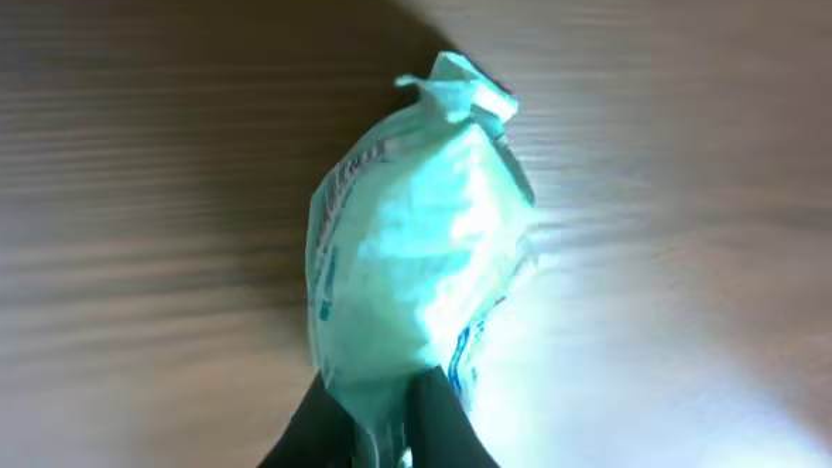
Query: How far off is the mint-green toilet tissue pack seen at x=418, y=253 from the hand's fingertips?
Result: 0.032 meters
